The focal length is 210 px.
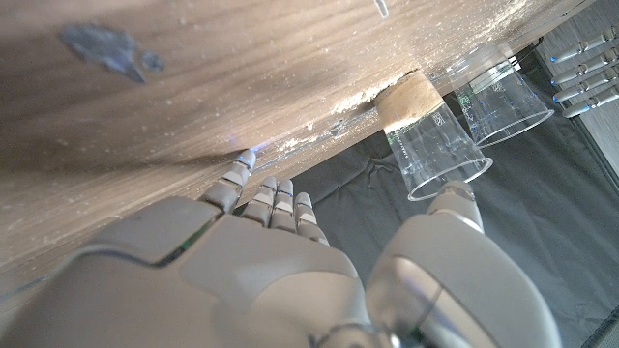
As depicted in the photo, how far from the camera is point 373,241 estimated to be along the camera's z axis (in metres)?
0.572

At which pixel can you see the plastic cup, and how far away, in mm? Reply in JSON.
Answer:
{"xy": [426, 130], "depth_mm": 239}

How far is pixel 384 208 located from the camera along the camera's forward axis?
0.590 metres

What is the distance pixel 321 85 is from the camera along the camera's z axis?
154 millimetres

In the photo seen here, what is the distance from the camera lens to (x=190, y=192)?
218 millimetres

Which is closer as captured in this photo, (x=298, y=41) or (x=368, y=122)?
(x=298, y=41)

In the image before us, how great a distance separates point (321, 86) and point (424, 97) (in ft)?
0.478

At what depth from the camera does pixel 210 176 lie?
20.5 cm

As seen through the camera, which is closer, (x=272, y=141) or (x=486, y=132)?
(x=272, y=141)

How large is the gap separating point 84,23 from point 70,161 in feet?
0.221

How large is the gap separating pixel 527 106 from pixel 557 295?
28.92 inches

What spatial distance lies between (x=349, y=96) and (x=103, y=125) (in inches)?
7.01

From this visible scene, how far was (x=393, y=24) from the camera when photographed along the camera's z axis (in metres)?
0.130

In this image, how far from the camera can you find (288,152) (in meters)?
0.285

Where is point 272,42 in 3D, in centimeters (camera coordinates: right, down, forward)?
(-1.7, -5.4, 9.0)

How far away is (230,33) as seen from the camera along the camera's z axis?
0.076m

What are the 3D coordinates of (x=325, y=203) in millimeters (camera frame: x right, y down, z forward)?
(33, 53, 569)

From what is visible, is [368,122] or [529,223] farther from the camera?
[529,223]
